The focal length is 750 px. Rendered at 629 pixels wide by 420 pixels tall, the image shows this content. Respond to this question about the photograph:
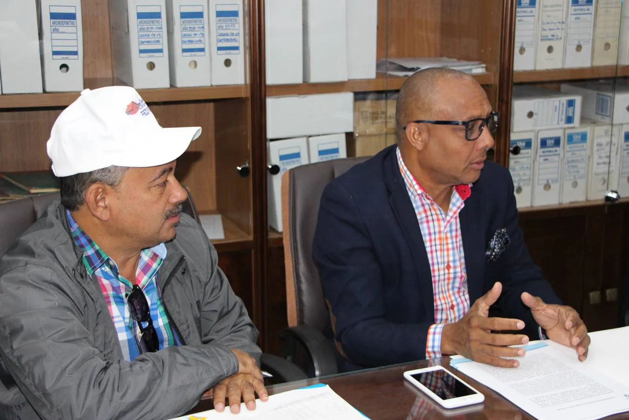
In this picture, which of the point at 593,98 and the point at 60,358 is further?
the point at 593,98

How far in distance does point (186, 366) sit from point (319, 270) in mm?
634

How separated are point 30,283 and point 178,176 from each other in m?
1.50

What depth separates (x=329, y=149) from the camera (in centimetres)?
278

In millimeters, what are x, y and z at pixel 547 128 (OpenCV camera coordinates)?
(963, -337, 3088)

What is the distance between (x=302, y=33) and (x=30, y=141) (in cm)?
102

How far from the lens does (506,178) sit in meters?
2.12

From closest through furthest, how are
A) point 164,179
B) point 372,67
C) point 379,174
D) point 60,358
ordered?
point 60,358 → point 164,179 → point 379,174 → point 372,67

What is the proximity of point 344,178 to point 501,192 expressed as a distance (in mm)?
471

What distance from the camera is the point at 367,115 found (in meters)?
2.86

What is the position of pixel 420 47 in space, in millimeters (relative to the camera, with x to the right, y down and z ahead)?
(450, -688, 3170)

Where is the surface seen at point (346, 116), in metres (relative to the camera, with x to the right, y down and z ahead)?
(0.12, -0.35, 2.79)

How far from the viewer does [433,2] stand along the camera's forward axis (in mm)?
3021

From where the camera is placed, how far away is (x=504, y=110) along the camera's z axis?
117 inches

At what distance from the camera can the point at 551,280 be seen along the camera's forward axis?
10.4 feet

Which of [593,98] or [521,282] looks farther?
[593,98]

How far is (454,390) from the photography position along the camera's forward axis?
137 centimetres

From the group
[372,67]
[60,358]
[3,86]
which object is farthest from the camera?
[372,67]

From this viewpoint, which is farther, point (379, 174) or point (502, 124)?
point (502, 124)

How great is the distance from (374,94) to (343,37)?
0.27m

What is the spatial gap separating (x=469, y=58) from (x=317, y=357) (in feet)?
5.59

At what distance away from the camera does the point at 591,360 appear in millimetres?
1526

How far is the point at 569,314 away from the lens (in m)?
1.63
